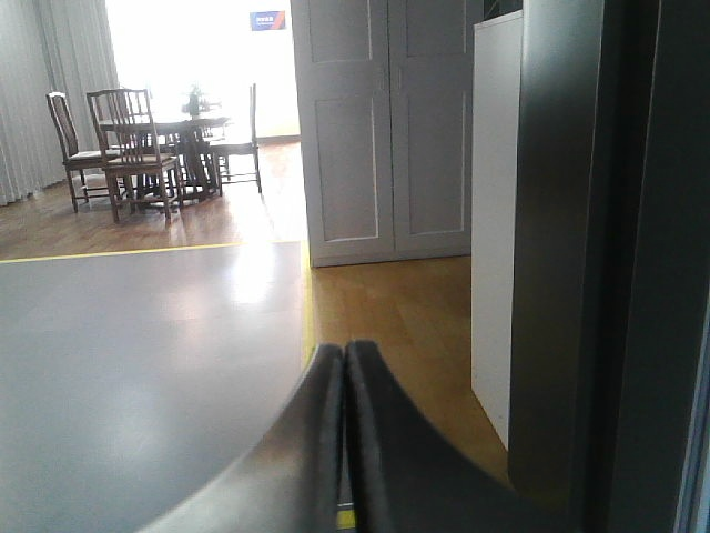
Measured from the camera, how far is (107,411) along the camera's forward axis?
178.2 cm

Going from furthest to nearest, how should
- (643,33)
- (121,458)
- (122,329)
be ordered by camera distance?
1. (122,329)
2. (121,458)
3. (643,33)

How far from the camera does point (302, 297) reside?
8.203 ft

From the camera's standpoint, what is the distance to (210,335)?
221.8 centimetres

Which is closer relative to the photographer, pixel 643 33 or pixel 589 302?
pixel 643 33

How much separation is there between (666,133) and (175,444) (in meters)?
1.625

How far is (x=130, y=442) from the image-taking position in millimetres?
1630

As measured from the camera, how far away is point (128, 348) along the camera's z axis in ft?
7.116

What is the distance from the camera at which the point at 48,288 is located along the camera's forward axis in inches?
111.57

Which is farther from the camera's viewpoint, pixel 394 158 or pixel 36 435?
pixel 394 158

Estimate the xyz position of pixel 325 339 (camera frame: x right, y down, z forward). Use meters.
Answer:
(-0.057, 0.367, 2.111)

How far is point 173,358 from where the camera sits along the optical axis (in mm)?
2071

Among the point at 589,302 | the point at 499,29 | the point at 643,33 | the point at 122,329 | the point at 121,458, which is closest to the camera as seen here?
the point at 643,33

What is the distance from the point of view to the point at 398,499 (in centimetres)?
6.2

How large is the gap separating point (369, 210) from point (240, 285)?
29.59 inches

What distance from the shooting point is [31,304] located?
264.5 cm

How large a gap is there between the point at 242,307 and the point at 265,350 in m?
0.422

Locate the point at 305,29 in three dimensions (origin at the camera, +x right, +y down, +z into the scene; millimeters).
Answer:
(-156, -972, 2458)

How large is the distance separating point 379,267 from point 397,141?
63.3 cm

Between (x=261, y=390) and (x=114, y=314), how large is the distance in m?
1.007

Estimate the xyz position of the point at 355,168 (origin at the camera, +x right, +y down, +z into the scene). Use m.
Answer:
(0.075, -0.379, 2.681)

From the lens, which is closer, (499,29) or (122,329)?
(499,29)

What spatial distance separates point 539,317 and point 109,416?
1.389 metres
